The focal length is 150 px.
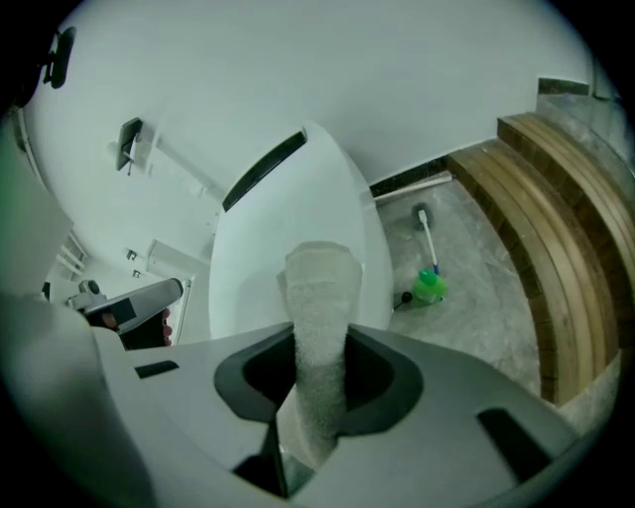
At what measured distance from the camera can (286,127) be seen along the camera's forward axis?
1.466 ft

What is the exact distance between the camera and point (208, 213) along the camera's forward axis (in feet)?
2.620

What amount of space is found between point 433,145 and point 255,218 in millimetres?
732

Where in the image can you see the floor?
[476,298]

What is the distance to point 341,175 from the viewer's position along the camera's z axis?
0.613 ft

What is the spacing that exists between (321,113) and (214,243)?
1.774 ft

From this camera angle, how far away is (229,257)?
0.948ft

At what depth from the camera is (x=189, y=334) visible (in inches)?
25.83

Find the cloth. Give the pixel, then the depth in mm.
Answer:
[321,298], 87 mm

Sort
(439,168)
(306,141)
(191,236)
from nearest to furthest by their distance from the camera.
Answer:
(306,141) < (439,168) < (191,236)

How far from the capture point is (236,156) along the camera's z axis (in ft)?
1.723

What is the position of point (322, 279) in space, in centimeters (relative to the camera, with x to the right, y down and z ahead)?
(0.2, 1.7, 9.1)

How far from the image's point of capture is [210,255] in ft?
4.024

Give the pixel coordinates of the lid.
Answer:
[263,267]

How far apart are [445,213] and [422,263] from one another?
0.229 m

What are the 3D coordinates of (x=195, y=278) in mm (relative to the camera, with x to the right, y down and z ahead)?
(-789, 172, 801)

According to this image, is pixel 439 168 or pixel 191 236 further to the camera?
pixel 191 236

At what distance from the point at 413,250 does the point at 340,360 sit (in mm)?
550

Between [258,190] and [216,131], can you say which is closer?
[258,190]

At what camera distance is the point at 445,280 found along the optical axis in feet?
1.358
